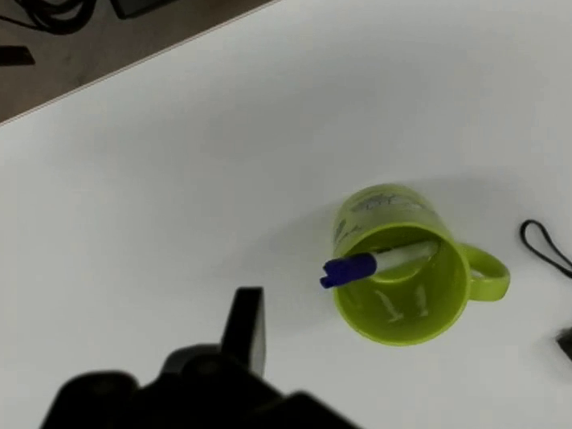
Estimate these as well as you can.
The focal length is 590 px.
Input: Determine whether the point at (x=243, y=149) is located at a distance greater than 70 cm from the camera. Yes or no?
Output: No
